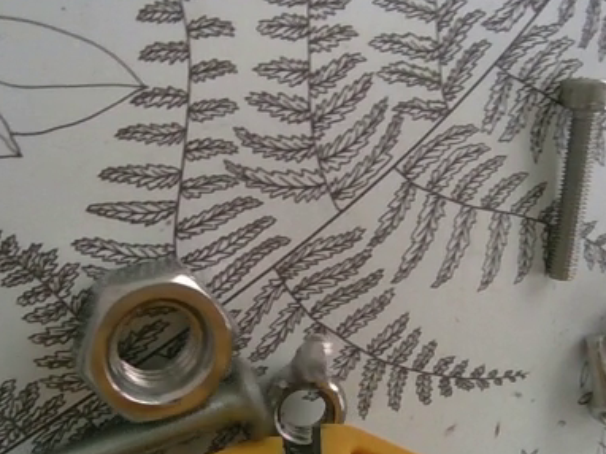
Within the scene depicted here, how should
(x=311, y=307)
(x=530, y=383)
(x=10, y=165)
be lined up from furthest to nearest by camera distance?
(x=530, y=383), (x=311, y=307), (x=10, y=165)

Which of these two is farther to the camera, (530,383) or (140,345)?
(530,383)

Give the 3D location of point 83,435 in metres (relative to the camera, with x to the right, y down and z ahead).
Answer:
(-0.030, 0.029, 0.085)

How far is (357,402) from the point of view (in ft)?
0.34

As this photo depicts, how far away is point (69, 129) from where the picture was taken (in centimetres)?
7.8

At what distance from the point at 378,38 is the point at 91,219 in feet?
0.16

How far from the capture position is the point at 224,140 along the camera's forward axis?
8.6cm

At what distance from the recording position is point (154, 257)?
0.279 feet

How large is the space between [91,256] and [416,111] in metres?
0.05

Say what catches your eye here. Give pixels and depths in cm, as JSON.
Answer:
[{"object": "slim silvery screw", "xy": [570, 175], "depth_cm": 10.9}, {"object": "large silvery hex nut", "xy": [156, 342], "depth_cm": 8.5}]

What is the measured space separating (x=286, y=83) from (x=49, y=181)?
0.04 meters

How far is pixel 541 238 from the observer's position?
0.11 meters

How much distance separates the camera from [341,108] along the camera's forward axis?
93 millimetres

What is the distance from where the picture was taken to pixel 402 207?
10.0 cm

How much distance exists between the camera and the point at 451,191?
0.338ft

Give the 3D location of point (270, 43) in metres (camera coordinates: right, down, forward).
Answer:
(-0.005, -0.025, 0.086)

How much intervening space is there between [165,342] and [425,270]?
0.04 metres

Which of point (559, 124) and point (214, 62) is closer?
point (214, 62)
